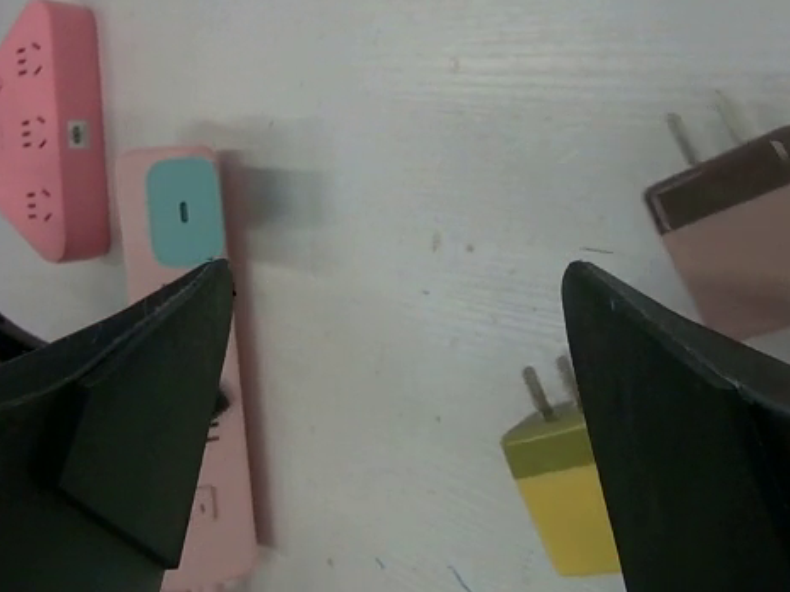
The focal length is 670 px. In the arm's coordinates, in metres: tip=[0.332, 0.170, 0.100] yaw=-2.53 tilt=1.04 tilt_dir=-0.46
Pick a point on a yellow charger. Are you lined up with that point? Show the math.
Yellow charger: pixel (549, 451)
Going straight down, the gripper lands at: (568, 249)
Offset right in the image ≈ 0.006 m, ignoring height (the point only appears left of the landing spot because of the viewpoint)
Offset up in the image ≈ -0.058 m
Image right, in the arm's axes = (cos(yaw), sin(yaw)) = (cos(-2.53), sin(-2.53)) = (-0.819, -0.574)
Image up, in the arm's axes = (-sin(yaw), cos(yaw)) = (0.574, -0.819)
Move = offset right * image right + offset up * image up = 0.006 * (-0.819, -0.574) + (-0.058) * (0.574, -0.819) = (-0.038, 0.044) m
Goal = tip + move = (0.332, 0.170) + (-0.038, 0.044) = (0.294, 0.214) m
Length of the move = sqrt((-0.038)^2 + 0.044^2) = 0.058 m
Lined up (within 0.02 m)? 0.058 >= 0.02, so no
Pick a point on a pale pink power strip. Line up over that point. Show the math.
Pale pink power strip: pixel (169, 186)
Going straight down, the gripper lands at: (568, 249)
Offset right in the image ≈ -0.131 m
Offset up in the image ≈ 0.021 m
Image right, in the arm's axes = (cos(yaw), sin(yaw)) = (cos(-2.53), sin(-2.53)) = (-0.819, -0.574)
Image up, in the arm's axes = (-sin(yaw), cos(yaw)) = (0.574, -0.819)
Move = offset right * image right + offset up * image up = -0.131 * (-0.819, -0.574) + 0.021 * (0.574, -0.819) = (0.119, 0.058) m
Goal = tip + move = (0.332, 0.170) + (0.119, 0.058) = (0.451, 0.228) m
Length of the move = sqrt(0.119^2 + 0.058^2) = 0.132 m
Lined up before moving (within 0.02 m)? 0.132 >= 0.02, so no
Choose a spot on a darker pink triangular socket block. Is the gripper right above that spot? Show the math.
Darker pink triangular socket block: pixel (24, 140)
Going straight down, the gripper lands at: (568, 249)
Offset right in the image ≈ -0.316 m
Offset up in the image ≈ 0.047 m
Image right, in the arm's axes = (cos(yaw), sin(yaw)) = (cos(-2.53), sin(-2.53)) = (-0.819, -0.574)
Image up, in the arm's axes = (-sin(yaw), cos(yaw)) = (0.574, -0.819)
Move = offset right * image right + offset up * image up = -0.316 * (-0.819, -0.574) + 0.047 * (0.574, -0.819) = (0.286, 0.143) m
Goal = tip + move = (0.332, 0.170) + (0.286, 0.143) = (0.618, 0.313) m
Length of the move = sqrt(0.286^2 + 0.143^2) = 0.320 m
Lined up (within 0.02 m)? 0.320 >= 0.02, so no
